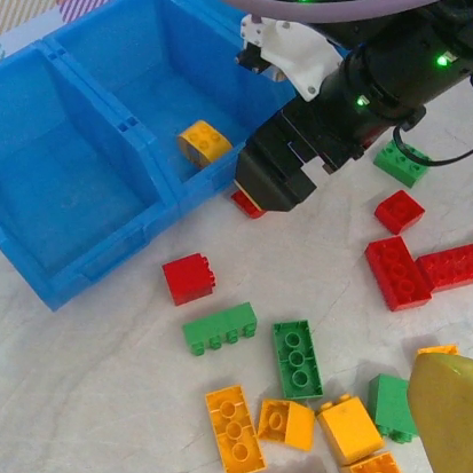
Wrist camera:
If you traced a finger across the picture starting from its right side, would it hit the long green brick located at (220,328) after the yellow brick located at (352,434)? Yes.
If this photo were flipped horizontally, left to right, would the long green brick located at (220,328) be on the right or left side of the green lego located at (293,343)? Right.
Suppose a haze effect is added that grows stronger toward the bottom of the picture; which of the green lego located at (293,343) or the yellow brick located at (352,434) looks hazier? The yellow brick.
